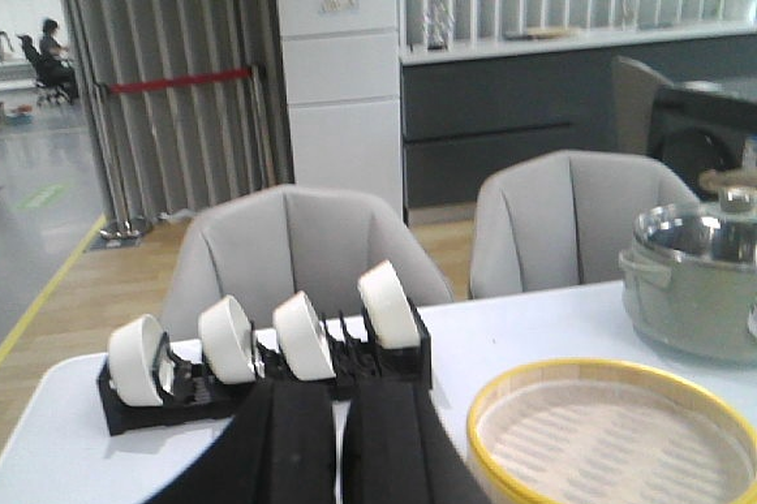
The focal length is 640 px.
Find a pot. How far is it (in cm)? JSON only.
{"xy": [688, 263], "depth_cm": 77.4}
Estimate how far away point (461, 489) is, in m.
0.08
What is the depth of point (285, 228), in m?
1.14
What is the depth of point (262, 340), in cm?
96.0
